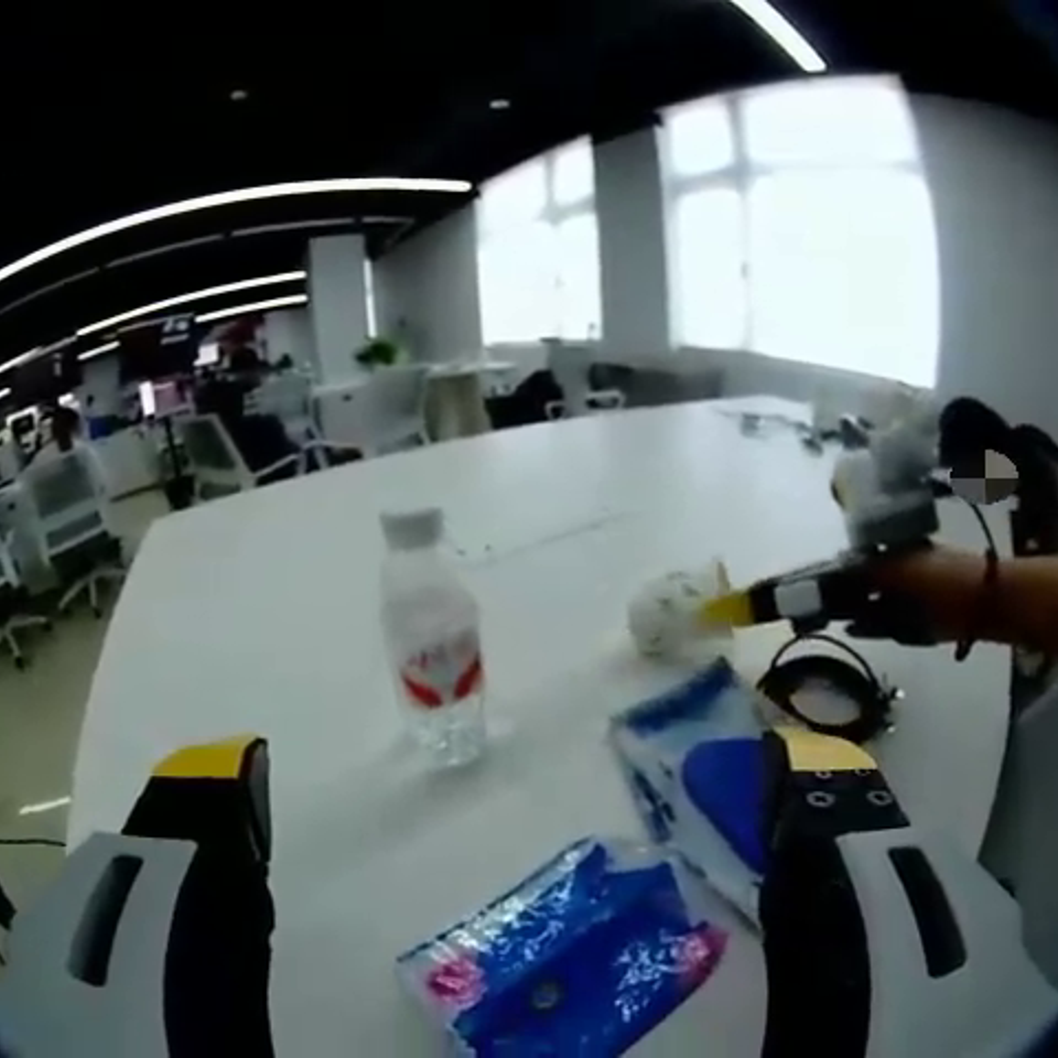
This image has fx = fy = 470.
[request] To get the small plastic bottle over to the white strip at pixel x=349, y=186, would it have to move closer to the camera or farther from the camera?
[reply] Farther.
[request] Does the width of the small plastic bottle fall short of 100 mm?
[reply] Yes.
[request] Would the white strip have to shift to the right or to the left to be centred horizontally in the shot?
[reply] Right.
[request] If you start at the small plastic bottle and move toward the white strip in the picture, do you go down or up?
[reply] Up.
